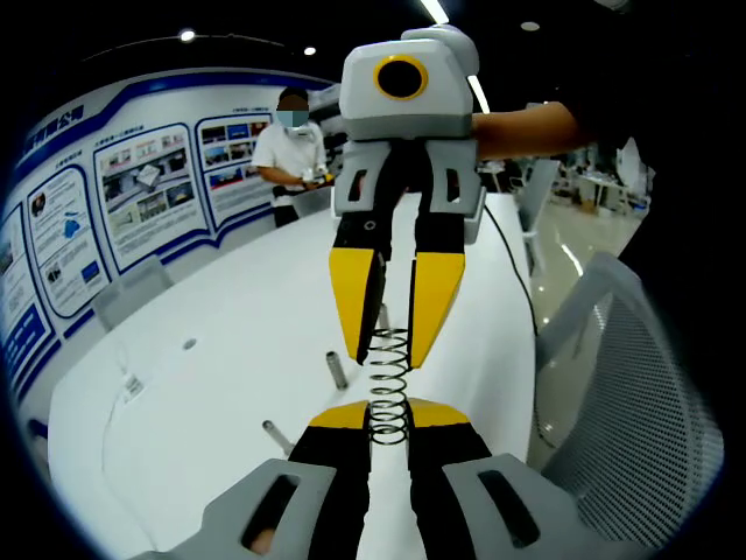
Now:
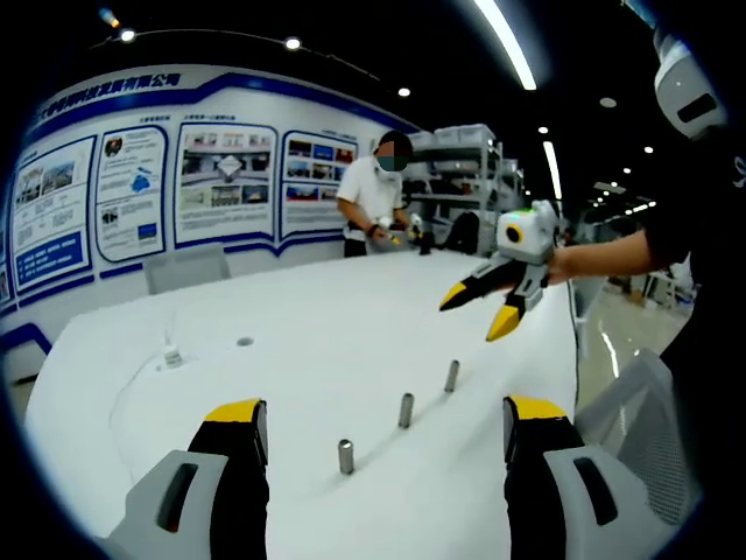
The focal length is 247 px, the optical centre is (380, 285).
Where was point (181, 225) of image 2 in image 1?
[119, 252]
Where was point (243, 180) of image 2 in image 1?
[164, 184]
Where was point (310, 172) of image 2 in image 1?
[228, 154]
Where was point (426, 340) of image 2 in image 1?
hidden
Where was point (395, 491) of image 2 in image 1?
hidden
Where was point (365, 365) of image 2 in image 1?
[299, 333]
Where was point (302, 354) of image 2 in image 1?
[240, 339]
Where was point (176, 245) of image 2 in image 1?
[120, 273]
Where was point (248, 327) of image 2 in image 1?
[189, 329]
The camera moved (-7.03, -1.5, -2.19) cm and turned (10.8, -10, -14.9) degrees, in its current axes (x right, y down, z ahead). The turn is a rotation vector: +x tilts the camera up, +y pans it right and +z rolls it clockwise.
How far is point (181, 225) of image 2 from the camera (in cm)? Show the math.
Same point in image 1: (119, 252)
Lens distortion: too large to triangulate
Depth by eye ≈ 147.9 cm
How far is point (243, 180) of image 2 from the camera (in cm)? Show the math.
Same point in image 1: (164, 184)
Lens distortion: too large to triangulate
Depth by eye ≈ 179.2 cm
